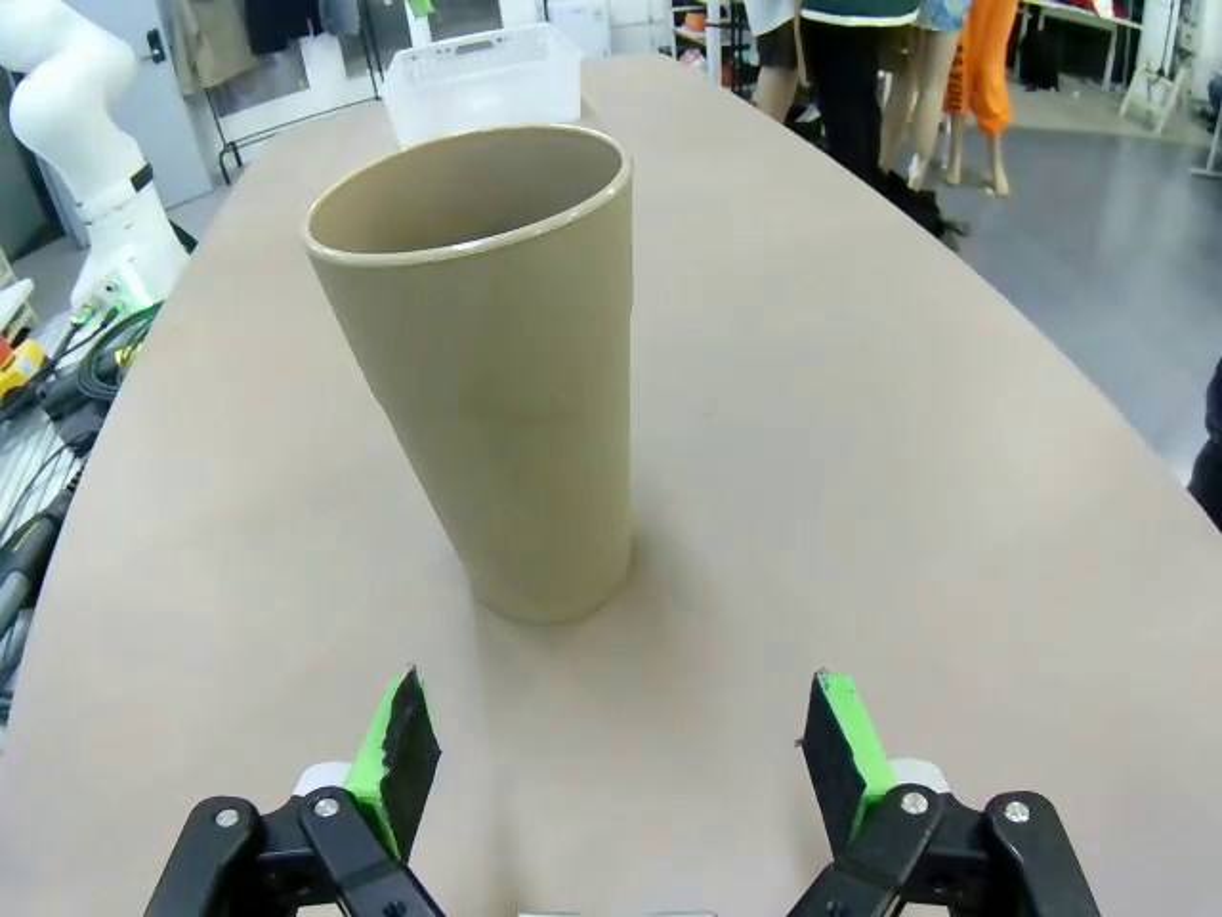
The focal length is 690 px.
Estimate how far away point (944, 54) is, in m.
1.677
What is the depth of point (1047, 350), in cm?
34.9
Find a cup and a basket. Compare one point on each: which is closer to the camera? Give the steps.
Cup: at (501, 365), depth ≈ 16.1 cm
Basket: at (482, 79), depth ≈ 58.4 cm
Comparison: 16.1 < 58.4
Answer: cup
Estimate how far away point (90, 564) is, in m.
0.296
